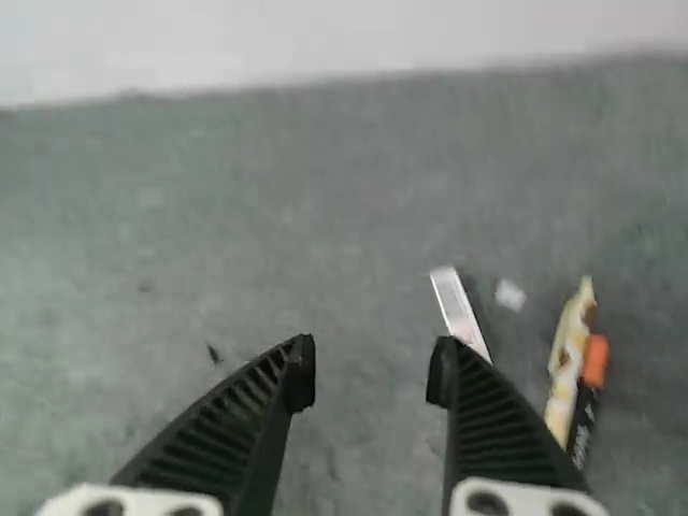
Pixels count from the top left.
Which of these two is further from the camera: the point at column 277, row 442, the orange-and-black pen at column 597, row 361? The orange-and-black pen at column 597, row 361.
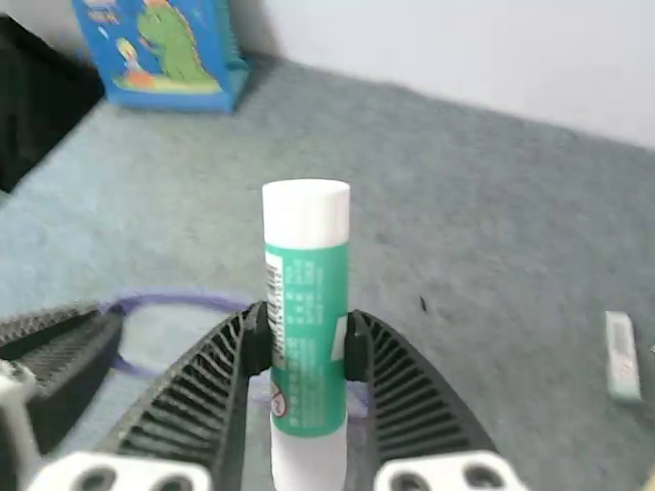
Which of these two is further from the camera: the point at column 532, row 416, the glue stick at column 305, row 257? The point at column 532, row 416.
